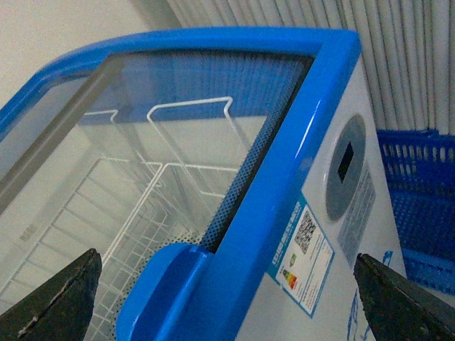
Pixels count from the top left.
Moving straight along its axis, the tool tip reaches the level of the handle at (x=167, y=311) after 4.7 cm.
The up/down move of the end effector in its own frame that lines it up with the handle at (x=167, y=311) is 7.9 cm down.
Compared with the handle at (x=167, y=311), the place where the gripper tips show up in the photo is higher.
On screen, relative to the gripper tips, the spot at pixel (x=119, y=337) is lower.
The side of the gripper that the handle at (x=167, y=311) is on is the left.
